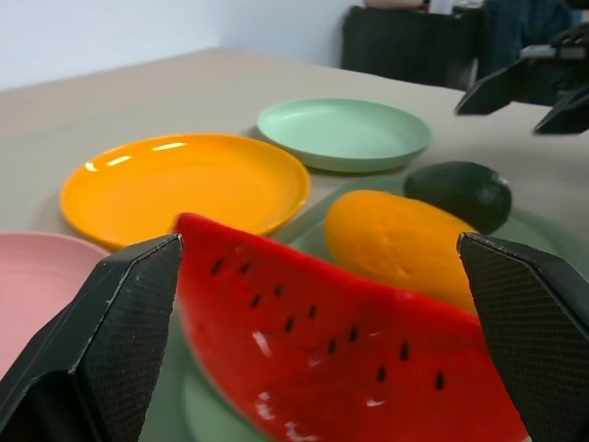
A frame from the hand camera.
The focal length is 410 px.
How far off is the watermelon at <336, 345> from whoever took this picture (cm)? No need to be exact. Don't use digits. fifteen centimetres
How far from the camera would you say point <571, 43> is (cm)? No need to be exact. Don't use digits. twenty-seven centimetres
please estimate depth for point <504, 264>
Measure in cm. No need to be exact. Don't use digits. eight centimetres
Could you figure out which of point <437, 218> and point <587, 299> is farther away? point <437, 218>
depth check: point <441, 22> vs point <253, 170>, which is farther point <441, 22>
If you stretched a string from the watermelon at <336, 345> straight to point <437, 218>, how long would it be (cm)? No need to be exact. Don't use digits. eleven centimetres
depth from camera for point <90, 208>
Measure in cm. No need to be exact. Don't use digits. thirty-two centimetres
